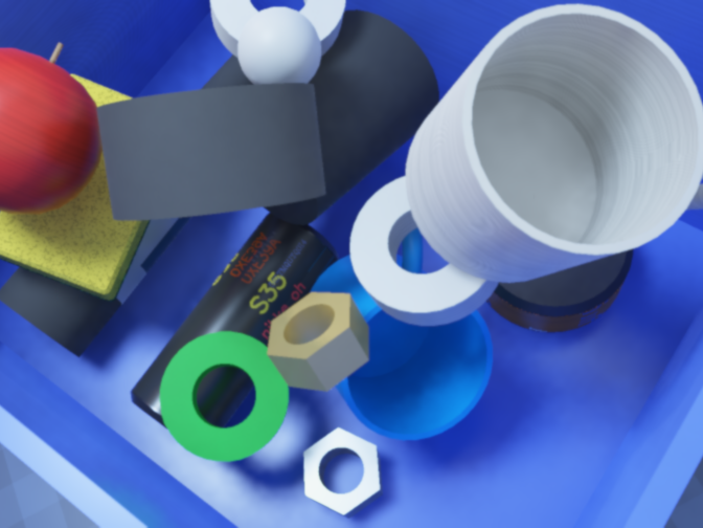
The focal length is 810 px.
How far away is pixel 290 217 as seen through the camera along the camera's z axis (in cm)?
44.0

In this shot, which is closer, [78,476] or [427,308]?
[78,476]

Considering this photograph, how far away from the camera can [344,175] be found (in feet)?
1.378

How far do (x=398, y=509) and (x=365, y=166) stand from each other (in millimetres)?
183

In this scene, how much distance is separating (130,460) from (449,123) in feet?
0.708

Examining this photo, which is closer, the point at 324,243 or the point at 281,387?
the point at 281,387

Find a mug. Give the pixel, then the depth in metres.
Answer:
(565, 148), 0.343 metres

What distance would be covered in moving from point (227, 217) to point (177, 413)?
15.8 centimetres

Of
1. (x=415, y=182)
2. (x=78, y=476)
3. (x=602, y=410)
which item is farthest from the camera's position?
(x=602, y=410)

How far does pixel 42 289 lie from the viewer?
443mm

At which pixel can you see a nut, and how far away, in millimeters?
(331, 451), 430 millimeters

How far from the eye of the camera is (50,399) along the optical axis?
37.7 centimetres

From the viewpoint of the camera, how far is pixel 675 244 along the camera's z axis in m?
0.470

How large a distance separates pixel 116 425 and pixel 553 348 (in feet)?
0.838

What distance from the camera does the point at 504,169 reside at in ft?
1.106

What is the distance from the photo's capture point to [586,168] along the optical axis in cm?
34.3

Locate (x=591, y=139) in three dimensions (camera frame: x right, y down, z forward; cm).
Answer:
(10.0, -5.1, 33.9)

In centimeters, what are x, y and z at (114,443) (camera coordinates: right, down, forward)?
(-11.6, 8.8, 39.2)

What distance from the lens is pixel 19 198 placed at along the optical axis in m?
0.366
